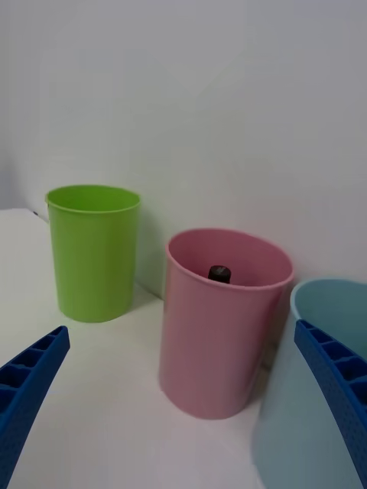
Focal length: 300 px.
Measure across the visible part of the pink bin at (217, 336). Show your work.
True size ≈ 26.7 cm
Edges: (221, 419), (232, 230)
Size in the image = √((232 - 221)² + (419 - 230)²) = 189 px
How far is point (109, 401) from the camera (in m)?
0.421
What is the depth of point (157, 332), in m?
0.560
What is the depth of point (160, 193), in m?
0.574
